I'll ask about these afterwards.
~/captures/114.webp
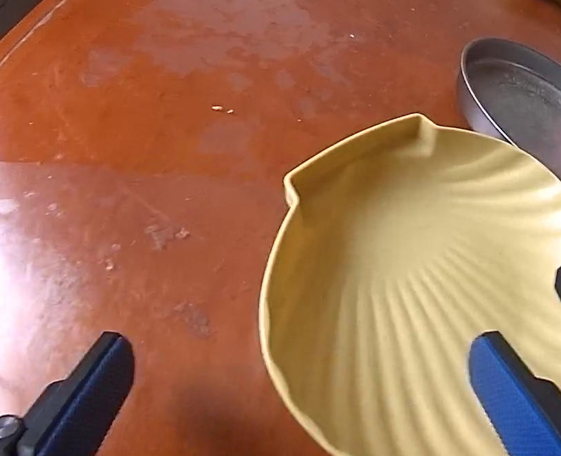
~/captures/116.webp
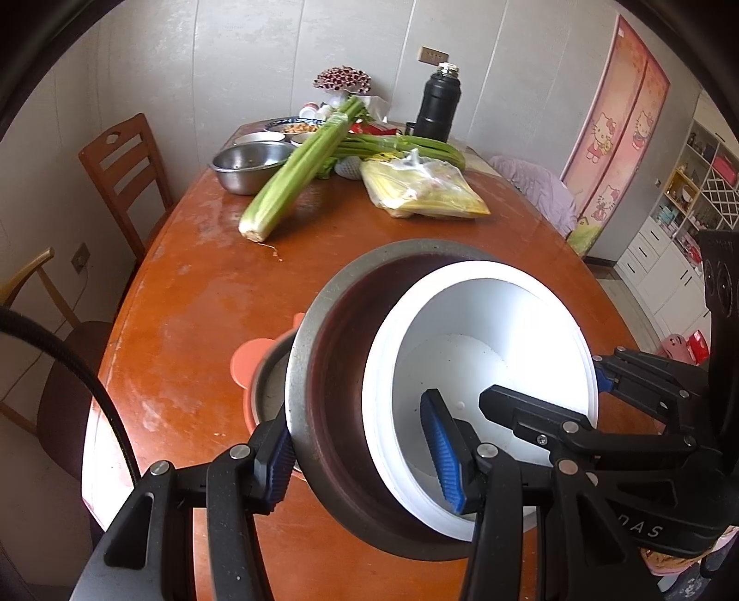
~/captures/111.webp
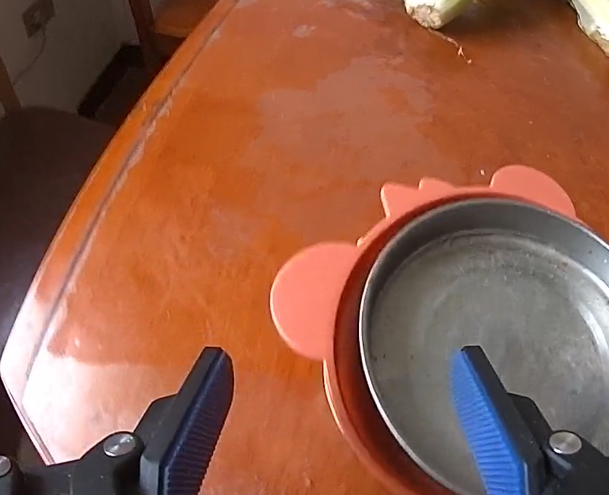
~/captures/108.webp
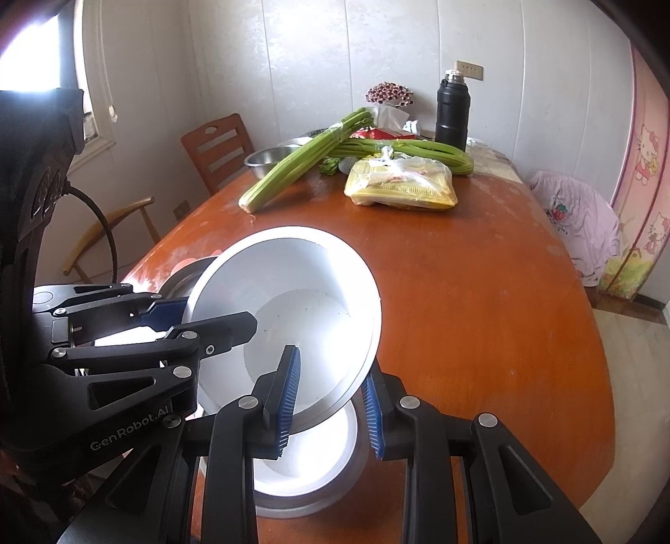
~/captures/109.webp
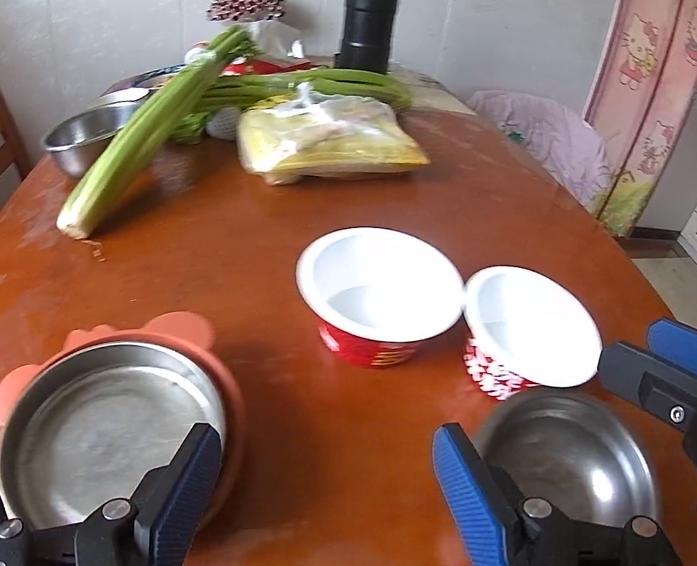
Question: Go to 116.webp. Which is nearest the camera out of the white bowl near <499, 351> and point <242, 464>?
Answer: Point <242, 464>.

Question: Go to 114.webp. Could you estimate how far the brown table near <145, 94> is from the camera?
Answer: 0.194 m.

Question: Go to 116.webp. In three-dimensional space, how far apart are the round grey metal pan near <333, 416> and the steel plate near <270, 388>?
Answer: 0.125 m.

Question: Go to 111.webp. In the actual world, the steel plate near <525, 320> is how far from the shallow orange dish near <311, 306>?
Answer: 0.088 m.

